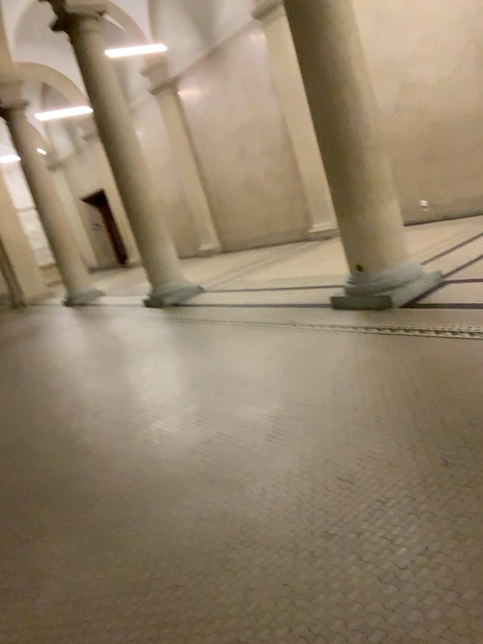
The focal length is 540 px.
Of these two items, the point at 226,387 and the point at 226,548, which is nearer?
the point at 226,548

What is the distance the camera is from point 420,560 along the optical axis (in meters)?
1.68

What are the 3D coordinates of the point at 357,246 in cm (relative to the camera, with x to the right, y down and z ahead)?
(102, -60, 470)

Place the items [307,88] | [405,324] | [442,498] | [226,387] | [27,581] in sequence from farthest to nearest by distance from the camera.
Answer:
[307,88] > [405,324] > [226,387] > [27,581] > [442,498]

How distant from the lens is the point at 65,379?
4848 millimetres

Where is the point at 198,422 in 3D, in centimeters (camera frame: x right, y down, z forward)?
(-25, 65, 322)

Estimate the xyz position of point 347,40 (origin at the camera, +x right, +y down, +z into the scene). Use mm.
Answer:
(863, -2218, 4328)

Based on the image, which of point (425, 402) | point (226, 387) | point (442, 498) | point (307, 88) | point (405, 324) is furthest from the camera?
point (307, 88)

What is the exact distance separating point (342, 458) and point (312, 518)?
0.42m

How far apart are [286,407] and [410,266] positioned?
2407 millimetres

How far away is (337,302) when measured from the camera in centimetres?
481

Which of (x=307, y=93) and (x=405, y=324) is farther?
(x=307, y=93)

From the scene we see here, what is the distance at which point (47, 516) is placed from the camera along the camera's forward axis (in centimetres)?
260

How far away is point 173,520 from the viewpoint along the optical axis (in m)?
2.27

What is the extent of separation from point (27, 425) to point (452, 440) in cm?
299

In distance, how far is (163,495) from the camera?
2488mm

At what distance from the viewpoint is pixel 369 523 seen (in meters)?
1.92

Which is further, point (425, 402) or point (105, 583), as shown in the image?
point (425, 402)

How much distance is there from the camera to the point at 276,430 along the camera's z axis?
283cm

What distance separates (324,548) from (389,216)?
3.45 metres

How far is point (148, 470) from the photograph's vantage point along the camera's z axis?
2785 mm

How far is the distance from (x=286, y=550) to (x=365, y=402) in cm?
114

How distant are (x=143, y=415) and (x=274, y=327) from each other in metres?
1.60
